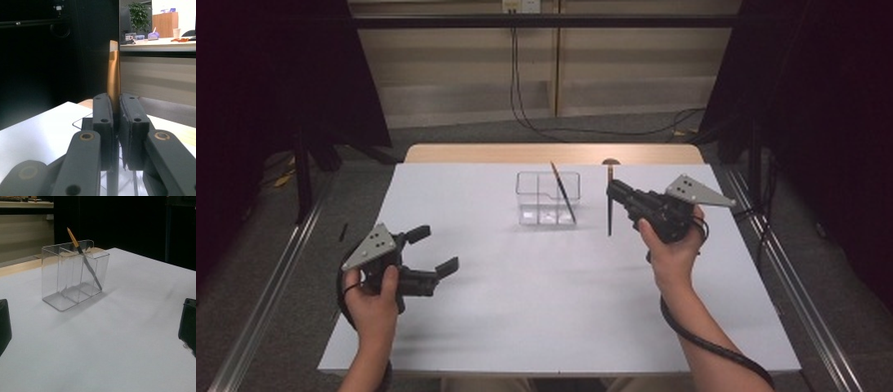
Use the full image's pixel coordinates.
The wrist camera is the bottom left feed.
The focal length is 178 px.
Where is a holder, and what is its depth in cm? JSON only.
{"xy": [67, 278], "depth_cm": 28.1}
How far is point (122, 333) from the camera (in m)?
0.277
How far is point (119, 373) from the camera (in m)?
0.213
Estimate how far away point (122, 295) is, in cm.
38.8
